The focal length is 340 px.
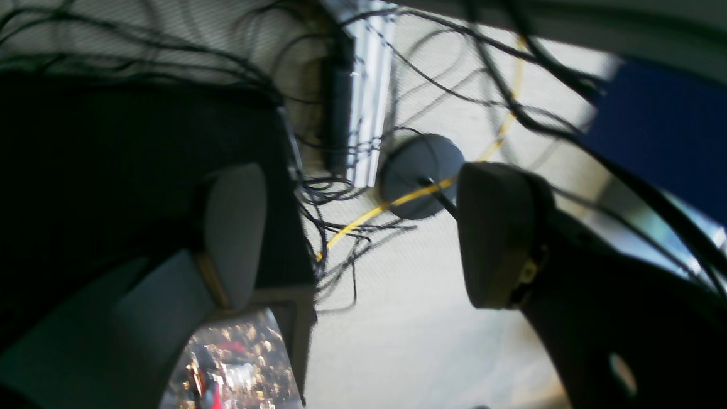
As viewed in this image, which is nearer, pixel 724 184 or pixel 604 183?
pixel 724 184

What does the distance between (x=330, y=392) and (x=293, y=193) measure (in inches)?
49.64

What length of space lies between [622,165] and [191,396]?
316 mm

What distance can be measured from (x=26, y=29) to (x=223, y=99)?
303 mm

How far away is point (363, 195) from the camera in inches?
32.93

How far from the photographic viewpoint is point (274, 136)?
17.89 inches

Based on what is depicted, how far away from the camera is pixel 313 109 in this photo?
2.228 ft

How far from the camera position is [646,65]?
0.151 meters

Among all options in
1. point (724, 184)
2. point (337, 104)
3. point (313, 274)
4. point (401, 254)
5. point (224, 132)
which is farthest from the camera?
point (401, 254)

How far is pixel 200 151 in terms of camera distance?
1.275ft

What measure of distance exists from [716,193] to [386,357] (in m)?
1.320

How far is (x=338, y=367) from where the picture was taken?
49.82 inches

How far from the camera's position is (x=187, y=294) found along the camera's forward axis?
7.8 centimetres

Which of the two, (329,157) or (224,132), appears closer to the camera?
(224,132)

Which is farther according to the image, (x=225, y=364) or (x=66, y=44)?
(x=66, y=44)

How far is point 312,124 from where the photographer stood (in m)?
0.693

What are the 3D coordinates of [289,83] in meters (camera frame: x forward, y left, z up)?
(0.651, 0.140, 0.229)

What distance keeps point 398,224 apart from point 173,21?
67.4 cm

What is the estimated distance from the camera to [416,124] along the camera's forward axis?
0.787 metres

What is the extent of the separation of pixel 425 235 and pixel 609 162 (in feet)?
2.832

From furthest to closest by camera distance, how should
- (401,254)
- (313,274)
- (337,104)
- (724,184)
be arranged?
(401,254), (337,104), (313,274), (724,184)

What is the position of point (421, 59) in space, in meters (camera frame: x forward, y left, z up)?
(0.710, -0.121, 0.301)

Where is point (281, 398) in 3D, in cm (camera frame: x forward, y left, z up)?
(29.7, 7.2, -17.0)
